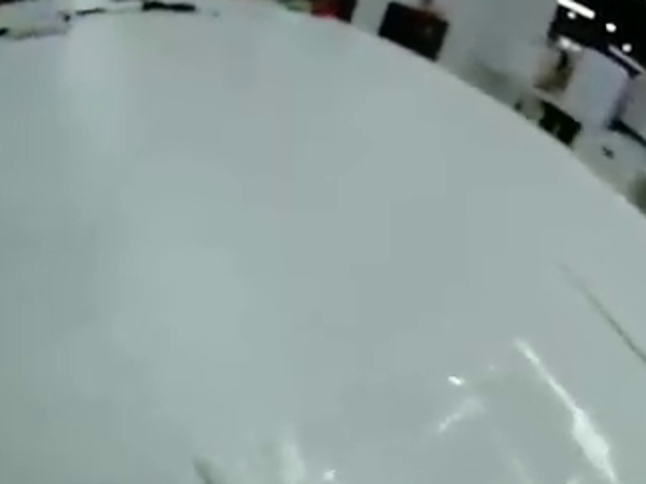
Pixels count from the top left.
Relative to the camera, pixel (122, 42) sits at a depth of 22.6 inches.
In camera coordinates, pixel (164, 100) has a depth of 15.7 inches.
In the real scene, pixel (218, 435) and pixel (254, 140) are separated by 10.8 inches, point to point.
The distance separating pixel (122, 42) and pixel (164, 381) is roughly 24.4 inches.
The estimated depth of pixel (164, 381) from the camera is 6.4 inches.
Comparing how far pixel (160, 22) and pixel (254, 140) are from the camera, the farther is pixel (160, 22).
